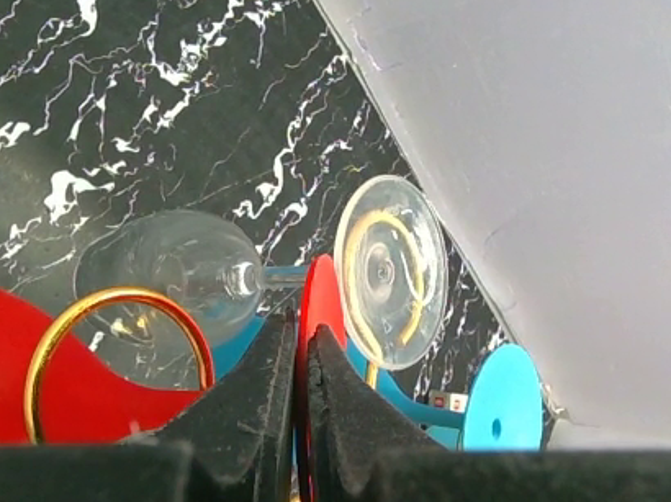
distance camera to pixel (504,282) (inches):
36
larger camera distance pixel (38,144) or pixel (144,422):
pixel (38,144)
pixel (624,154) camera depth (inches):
27
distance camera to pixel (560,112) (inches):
27
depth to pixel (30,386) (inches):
6
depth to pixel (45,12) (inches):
17
